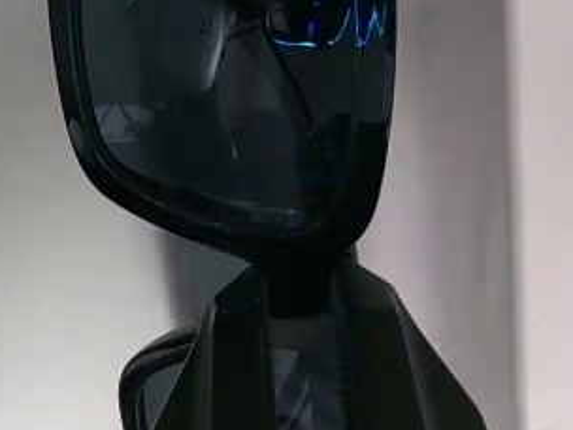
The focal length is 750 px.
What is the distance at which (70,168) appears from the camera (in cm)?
19.6

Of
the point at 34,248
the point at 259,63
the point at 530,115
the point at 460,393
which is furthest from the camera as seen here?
the point at 530,115

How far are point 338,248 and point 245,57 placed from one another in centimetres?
3.3

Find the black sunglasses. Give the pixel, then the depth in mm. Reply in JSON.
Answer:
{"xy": [221, 44], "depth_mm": 115}

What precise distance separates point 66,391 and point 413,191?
0.118 meters

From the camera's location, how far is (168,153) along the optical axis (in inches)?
4.70

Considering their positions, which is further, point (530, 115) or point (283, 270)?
point (530, 115)

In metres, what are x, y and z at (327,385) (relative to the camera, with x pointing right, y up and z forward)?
(0.007, -0.029, 0.126)

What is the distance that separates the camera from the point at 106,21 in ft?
0.377

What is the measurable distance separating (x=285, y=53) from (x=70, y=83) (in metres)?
0.034

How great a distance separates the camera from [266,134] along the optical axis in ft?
0.383

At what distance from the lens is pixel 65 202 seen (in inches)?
7.72

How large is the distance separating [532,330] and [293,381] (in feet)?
0.563

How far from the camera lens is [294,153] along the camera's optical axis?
0.117 metres

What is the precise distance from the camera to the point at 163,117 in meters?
0.118

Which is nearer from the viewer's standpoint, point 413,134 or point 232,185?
point 232,185

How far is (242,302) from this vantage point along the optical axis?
0.112 meters

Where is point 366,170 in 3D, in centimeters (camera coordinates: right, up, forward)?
(1.2, 0.7, 11.5)
